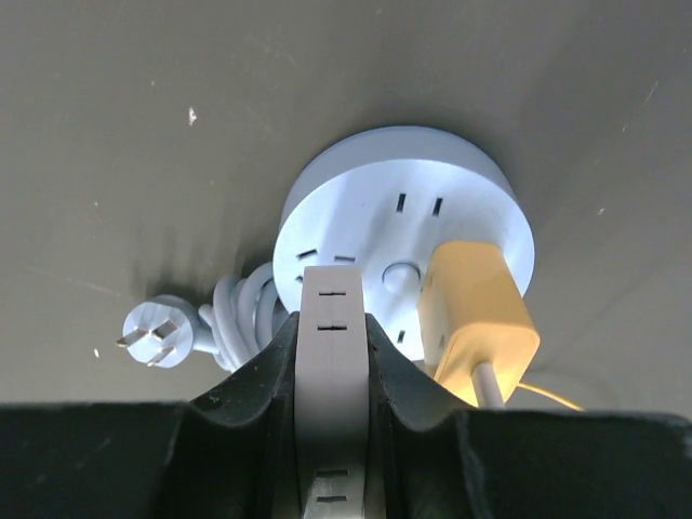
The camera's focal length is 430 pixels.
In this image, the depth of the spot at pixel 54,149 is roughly 18 centimetres.
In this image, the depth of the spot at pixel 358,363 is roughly 10 centimetres.
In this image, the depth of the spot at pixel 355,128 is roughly 16 centimetres.
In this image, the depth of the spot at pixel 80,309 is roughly 24 centimetres.
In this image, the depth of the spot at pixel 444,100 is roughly 15 centimetres.
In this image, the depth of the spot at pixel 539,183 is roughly 17 centimetres.
